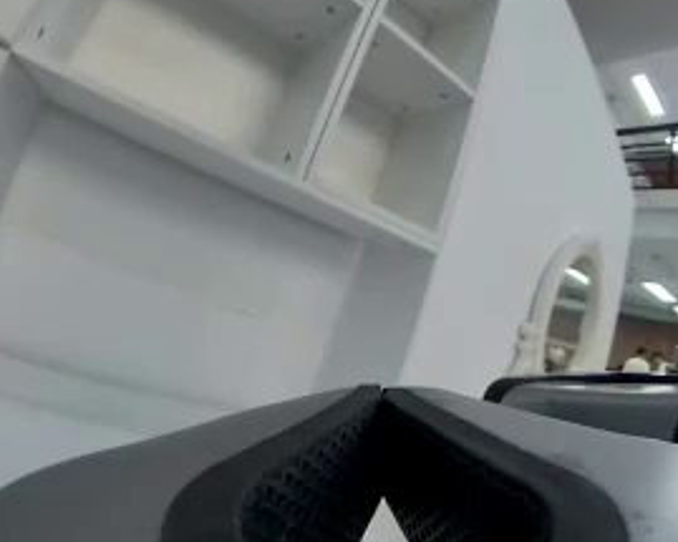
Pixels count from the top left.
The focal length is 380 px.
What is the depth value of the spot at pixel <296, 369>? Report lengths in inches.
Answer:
32.8 inches
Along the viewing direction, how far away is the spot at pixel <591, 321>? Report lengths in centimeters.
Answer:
149.5 centimeters
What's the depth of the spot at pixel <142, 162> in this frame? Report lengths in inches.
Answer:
24.2 inches
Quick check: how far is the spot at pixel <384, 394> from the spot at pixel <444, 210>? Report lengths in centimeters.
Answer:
59.8 centimeters
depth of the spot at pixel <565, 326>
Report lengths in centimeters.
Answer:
144.4 centimeters
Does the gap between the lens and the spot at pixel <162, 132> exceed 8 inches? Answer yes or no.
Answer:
yes
